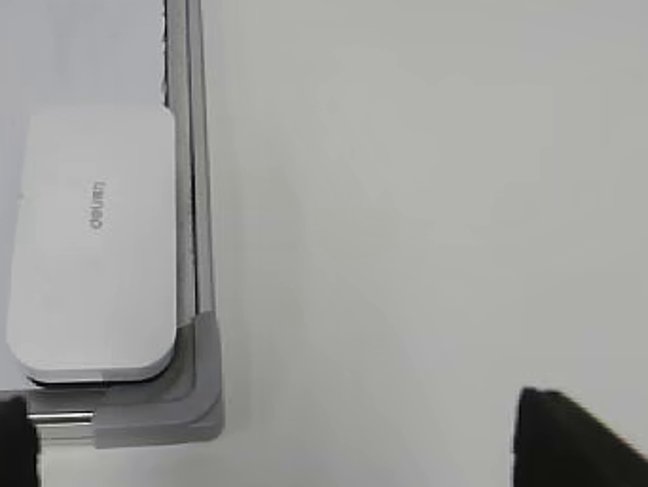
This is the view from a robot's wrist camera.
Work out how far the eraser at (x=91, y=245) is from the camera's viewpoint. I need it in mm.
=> 342 mm
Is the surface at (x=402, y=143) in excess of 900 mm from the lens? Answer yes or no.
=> No
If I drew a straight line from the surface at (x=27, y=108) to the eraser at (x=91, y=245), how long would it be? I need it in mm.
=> 109 mm
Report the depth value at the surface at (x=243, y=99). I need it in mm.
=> 445 mm
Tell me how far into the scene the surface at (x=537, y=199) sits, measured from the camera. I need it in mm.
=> 429 mm
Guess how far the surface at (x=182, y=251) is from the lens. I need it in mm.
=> 376 mm
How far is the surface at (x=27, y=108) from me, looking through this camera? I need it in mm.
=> 419 mm
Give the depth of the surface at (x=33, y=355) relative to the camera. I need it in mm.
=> 312 mm
